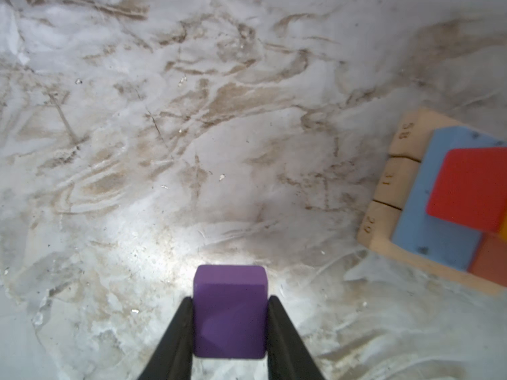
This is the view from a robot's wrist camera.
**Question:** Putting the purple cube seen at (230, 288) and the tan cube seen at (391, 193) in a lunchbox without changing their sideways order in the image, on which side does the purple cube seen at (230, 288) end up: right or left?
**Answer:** left

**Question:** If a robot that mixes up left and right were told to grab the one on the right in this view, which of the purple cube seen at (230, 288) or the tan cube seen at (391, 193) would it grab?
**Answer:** the purple cube

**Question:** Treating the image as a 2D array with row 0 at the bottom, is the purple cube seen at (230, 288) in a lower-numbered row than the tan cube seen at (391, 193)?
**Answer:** yes

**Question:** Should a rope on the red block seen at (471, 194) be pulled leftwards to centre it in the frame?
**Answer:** yes

